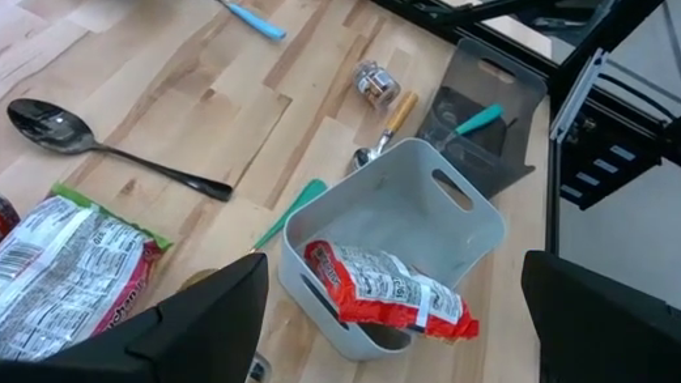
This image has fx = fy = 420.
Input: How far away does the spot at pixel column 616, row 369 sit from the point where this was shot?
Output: 2.8 in
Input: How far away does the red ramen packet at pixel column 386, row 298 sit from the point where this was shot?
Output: 11.8 in
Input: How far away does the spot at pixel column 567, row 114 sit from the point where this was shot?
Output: 25.2 in
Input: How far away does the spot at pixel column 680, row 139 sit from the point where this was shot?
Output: 27.3 in
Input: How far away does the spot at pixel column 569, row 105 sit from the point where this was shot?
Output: 25.3 in
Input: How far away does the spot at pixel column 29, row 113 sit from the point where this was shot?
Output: 15.0 in
